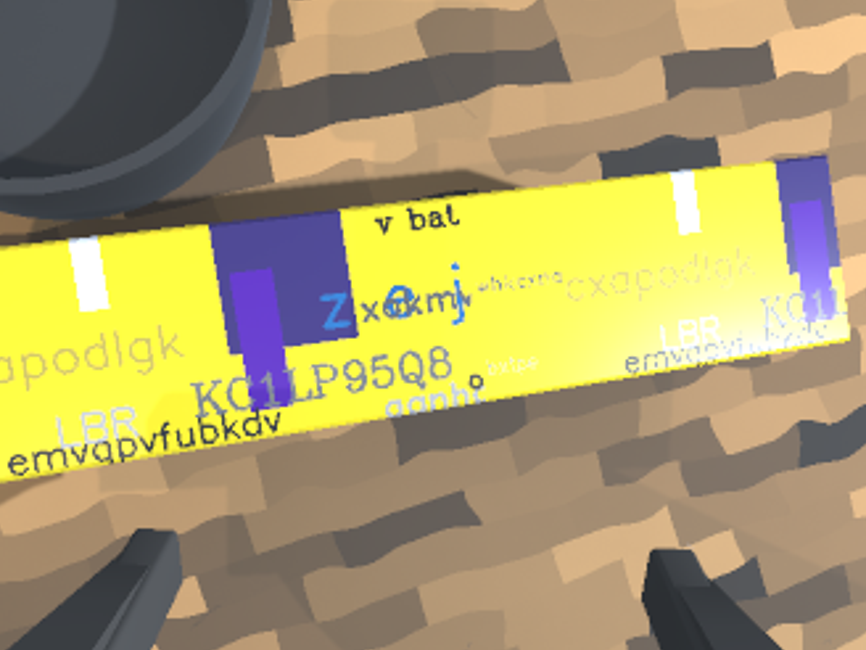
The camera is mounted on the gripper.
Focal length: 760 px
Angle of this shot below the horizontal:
76°
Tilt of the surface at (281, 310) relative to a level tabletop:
0°
